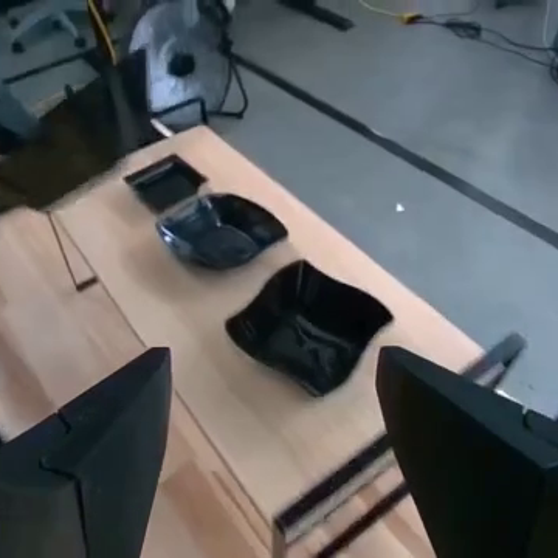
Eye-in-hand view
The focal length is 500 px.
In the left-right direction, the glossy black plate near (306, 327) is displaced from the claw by 4.1 centimetres to the right.
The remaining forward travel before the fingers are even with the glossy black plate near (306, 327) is 23.3 centimetres.
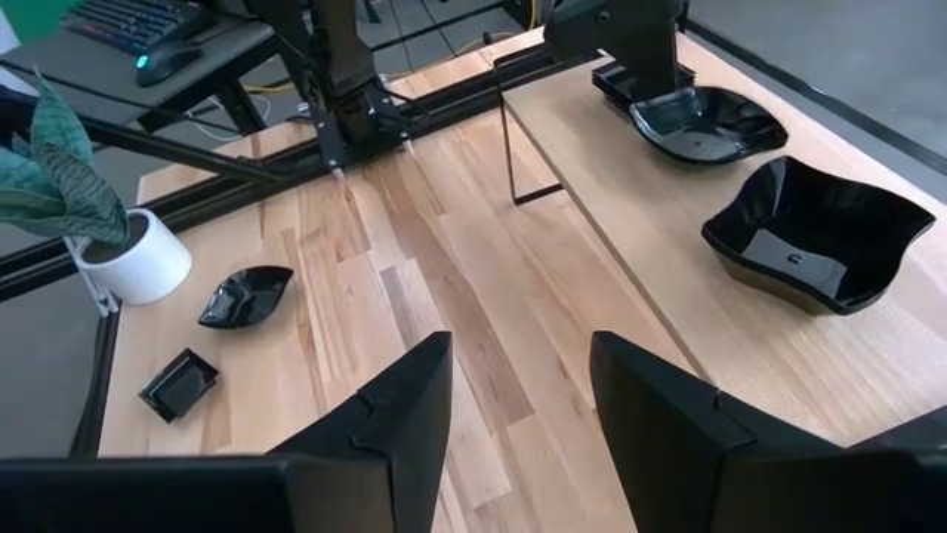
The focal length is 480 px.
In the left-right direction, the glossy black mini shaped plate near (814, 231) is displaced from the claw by 19.4 centimetres to the right.
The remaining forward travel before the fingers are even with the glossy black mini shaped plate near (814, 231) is 18.6 centimetres.
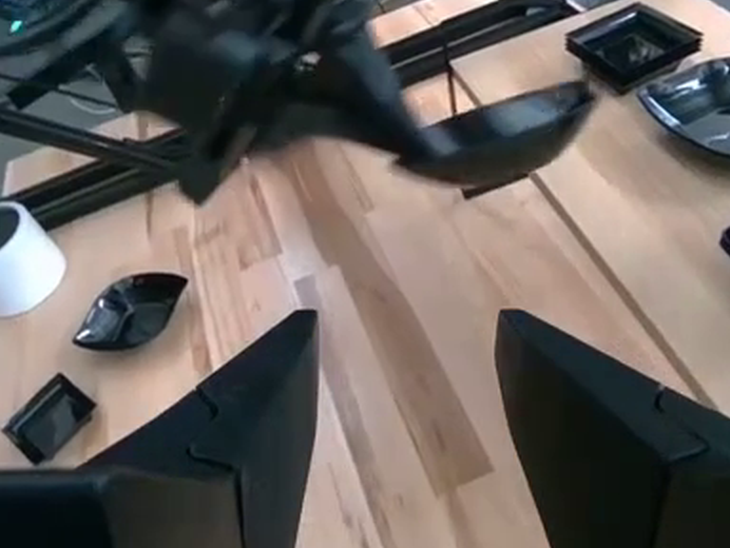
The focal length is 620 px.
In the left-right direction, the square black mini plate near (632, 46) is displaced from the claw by 17.6 centimetres to the right.
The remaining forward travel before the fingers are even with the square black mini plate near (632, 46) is 33.8 centimetres.
